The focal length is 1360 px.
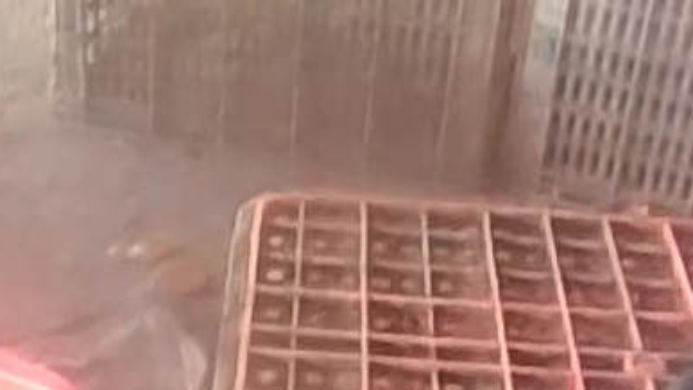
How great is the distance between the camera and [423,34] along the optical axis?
1379 millimetres

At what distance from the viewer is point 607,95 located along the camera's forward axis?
137.8 cm

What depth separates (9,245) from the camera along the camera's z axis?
1.346m

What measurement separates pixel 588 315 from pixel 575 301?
0.060ft

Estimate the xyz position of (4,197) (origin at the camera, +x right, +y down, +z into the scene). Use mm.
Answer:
(-344, 3, 1351)

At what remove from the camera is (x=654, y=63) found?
4.419 feet

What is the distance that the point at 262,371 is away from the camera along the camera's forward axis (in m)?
0.768

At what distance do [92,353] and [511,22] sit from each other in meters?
0.540

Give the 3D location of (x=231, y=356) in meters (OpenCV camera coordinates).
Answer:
(-0.065, 0.092, 0.769)

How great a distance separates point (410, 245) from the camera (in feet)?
2.944

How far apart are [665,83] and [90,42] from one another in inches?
23.57

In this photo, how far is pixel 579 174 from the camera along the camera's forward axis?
1425 millimetres

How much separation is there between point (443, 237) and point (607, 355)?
0.147 metres

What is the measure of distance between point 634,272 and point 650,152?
52.1 centimetres

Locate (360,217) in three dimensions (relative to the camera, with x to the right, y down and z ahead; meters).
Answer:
(0.009, 0.015, 0.899)

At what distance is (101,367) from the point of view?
1187 millimetres

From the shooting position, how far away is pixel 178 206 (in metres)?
1.438
